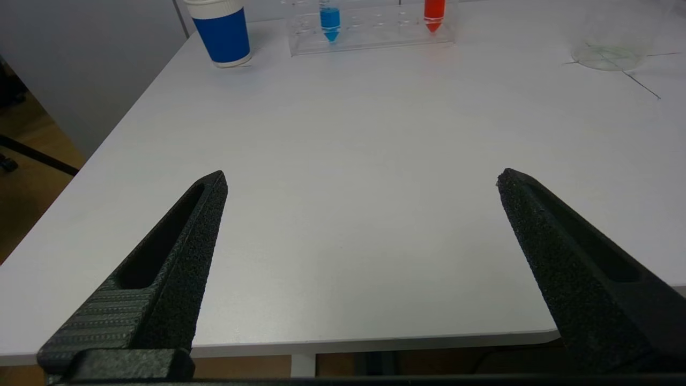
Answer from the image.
Need the closer of the surface at (321, 64) and the surface at (121, 184) to the camera. Use a full sentence.
Looking at the surface at (321, 64) and the surface at (121, 184), the camera sits closer to the surface at (121, 184).
Under 20cm from the camera, the surface at (643, 90)? Yes or no?
No.
Which is further into the scene, the surface at (256, 266) or the surface at (600, 258)? Use a full sentence.
Of the surface at (256, 266) and the surface at (600, 258), the one sitting further away is the surface at (256, 266).
How far is the surface at (321, 64) located from the surface at (121, 184)? Use a full sentence.
The surface at (121, 184) lies at a distance from the surface at (321, 64) of about 29.6cm.
Can you tell how far the surface at (316, 26) is from the camera? Use a full sentence.
The picture puts the surface at (316, 26) at a depth of 52.1cm.
How far away does the surface at (216, 88) sit from the point where this was shot? Use a full sentence.
Measured from the camera, the surface at (216, 88) is 45.9cm away.
I'd like to know the distance between the surface at (316, 26) and the surface at (256, 266). Use a full sentence.
distance from the surface at (316, 26) to the surface at (256, 266) is roughly 40.5cm
